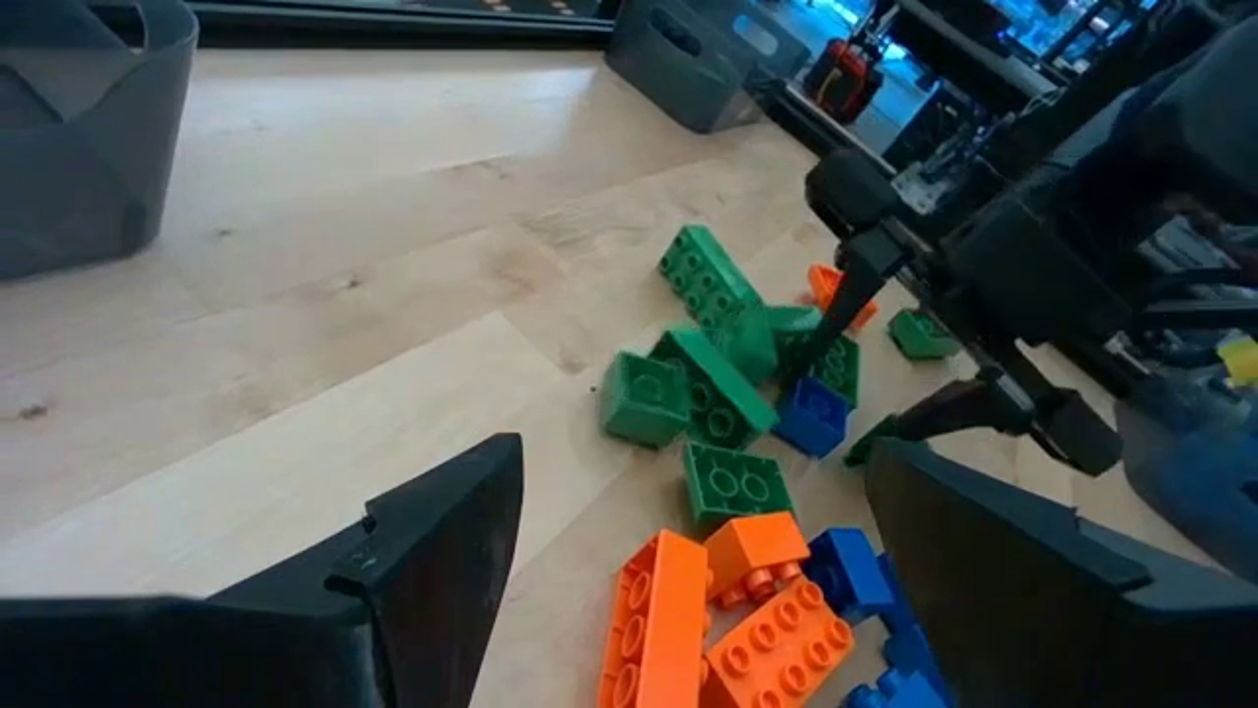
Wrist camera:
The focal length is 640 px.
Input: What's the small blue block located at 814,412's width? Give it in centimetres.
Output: Approx. 4 cm
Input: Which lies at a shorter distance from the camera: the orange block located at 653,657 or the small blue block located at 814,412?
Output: The orange block
